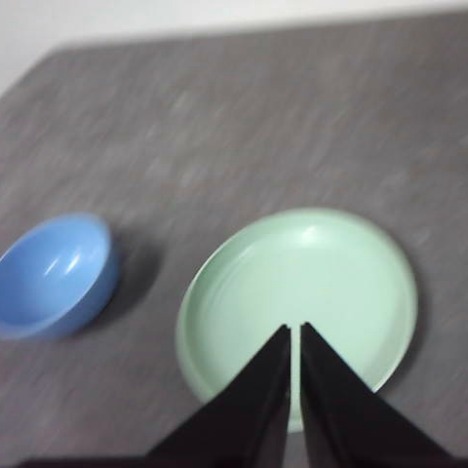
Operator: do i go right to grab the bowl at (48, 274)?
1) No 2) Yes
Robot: 1) No
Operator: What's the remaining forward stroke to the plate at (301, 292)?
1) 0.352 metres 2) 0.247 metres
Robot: 2) 0.247 metres
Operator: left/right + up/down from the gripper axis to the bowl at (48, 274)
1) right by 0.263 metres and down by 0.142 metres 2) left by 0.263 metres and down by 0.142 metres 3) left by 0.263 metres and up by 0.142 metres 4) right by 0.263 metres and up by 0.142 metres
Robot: 2) left by 0.263 metres and down by 0.142 metres
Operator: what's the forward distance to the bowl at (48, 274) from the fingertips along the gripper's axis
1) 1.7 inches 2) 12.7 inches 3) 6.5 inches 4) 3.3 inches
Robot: 2) 12.7 inches
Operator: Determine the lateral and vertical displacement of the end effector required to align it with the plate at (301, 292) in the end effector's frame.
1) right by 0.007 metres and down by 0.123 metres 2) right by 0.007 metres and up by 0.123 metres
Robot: 1) right by 0.007 metres and down by 0.123 metres
